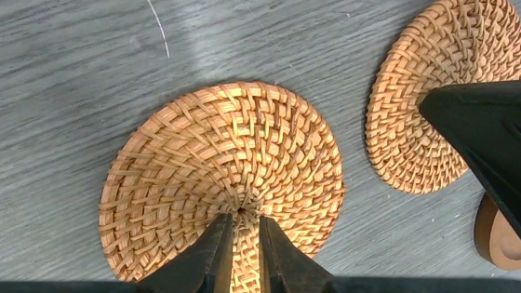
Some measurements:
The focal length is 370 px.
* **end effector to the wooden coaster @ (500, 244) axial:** 0.039 m
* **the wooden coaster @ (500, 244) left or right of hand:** Right
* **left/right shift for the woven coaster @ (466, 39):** 0.100 m to the right
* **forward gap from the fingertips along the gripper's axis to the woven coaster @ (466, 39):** 0.069 m
